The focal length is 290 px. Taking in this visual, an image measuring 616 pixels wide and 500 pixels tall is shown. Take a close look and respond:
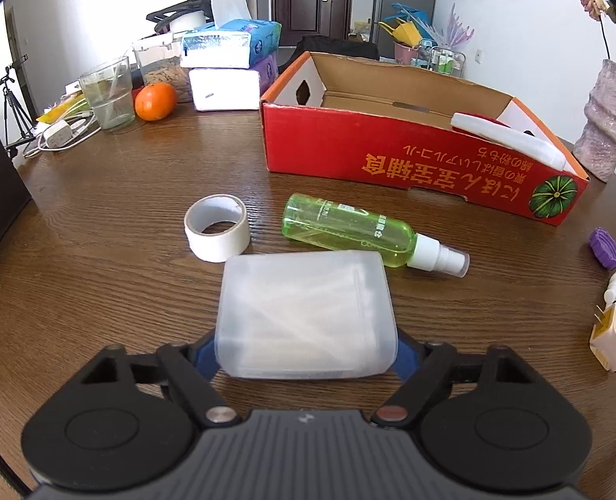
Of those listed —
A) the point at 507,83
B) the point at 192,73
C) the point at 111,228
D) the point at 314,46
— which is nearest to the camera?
the point at 111,228

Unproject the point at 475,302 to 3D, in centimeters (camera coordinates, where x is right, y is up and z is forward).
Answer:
(11.8, -3.6, 18.0)

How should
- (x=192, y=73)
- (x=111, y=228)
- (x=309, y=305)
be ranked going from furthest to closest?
(x=192, y=73)
(x=111, y=228)
(x=309, y=305)

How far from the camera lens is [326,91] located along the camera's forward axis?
0.393 m

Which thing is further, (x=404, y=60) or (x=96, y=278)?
(x=404, y=60)

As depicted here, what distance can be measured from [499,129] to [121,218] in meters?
0.351

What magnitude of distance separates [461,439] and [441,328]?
0.438ft

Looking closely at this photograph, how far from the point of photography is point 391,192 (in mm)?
251

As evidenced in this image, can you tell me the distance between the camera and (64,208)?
23.9 cm

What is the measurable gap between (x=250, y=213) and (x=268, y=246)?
1.52 inches

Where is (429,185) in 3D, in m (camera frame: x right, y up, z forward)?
(0.109, 0.058, 0.242)

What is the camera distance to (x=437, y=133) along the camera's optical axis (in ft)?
0.652

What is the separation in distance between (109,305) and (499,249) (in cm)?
31.0

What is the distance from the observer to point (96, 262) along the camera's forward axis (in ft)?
0.634

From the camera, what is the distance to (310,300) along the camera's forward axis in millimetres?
133

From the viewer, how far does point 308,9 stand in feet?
10.527

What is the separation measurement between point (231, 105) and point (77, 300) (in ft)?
1.012

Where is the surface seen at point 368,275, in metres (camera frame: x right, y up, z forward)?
(0.030, -0.013, 0.143)

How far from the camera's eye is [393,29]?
1.897 metres

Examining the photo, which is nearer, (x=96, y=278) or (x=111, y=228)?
(x=96, y=278)

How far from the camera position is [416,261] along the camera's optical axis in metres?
0.179

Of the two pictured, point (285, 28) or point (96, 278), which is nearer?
point (96, 278)

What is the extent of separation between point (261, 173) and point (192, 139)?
0.120 m
